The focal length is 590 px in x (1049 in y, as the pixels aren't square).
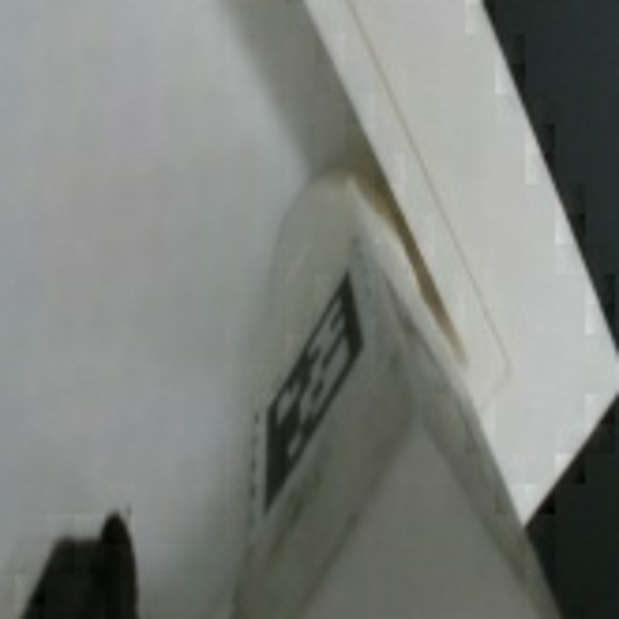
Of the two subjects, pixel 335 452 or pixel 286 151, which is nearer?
pixel 335 452

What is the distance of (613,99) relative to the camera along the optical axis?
0.488 ft

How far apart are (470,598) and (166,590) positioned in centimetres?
11.8

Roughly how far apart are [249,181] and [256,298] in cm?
1.7

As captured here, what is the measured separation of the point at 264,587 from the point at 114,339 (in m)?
0.090

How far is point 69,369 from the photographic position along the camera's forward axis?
0.153 meters

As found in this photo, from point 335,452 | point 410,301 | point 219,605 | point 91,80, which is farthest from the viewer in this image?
point 219,605

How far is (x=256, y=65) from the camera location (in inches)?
5.57

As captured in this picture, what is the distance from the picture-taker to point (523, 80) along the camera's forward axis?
0.147m

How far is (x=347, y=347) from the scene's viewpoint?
0.287 ft

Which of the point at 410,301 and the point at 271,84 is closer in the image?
the point at 410,301

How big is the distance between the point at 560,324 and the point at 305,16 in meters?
0.071

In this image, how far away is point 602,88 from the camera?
14.8 centimetres

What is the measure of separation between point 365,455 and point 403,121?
61mm

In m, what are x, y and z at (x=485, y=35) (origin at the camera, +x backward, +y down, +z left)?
(-0.116, -0.031, -0.036)

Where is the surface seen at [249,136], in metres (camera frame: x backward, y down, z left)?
(-0.145, -0.024, 0.015)

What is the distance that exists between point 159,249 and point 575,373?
0.328 ft

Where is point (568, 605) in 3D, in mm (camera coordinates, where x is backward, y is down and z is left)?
(-177, 50, -78)

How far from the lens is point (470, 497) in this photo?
65 millimetres

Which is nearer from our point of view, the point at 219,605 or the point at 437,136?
the point at 437,136

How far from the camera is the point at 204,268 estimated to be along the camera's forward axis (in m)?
0.150

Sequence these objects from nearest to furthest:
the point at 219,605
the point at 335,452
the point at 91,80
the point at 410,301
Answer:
the point at 335,452, the point at 410,301, the point at 91,80, the point at 219,605

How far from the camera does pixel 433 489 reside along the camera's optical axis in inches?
2.52
